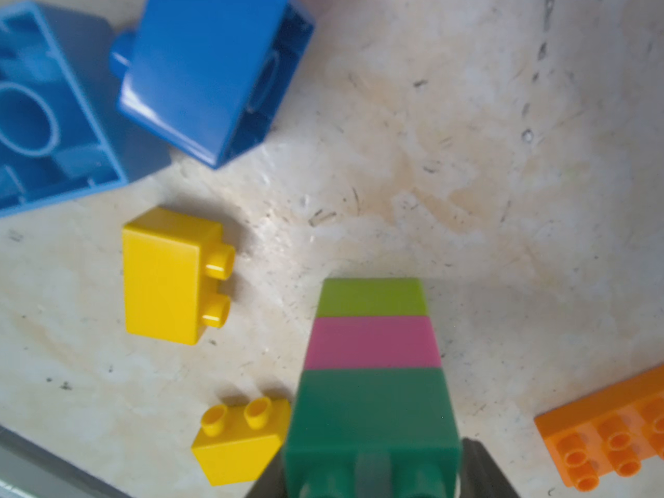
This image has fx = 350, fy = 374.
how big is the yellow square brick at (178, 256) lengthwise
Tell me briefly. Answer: 1.3 inches end to end.
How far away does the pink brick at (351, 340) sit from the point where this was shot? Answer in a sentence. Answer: The depth is 3.4 inches.
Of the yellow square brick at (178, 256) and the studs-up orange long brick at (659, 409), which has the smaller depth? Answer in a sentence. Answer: The yellow square brick is closer to the camera.
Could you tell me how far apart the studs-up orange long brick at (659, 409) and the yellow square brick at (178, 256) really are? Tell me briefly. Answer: ~6.3 inches
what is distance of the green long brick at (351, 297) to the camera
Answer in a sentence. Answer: The depth is 4.0 inches.
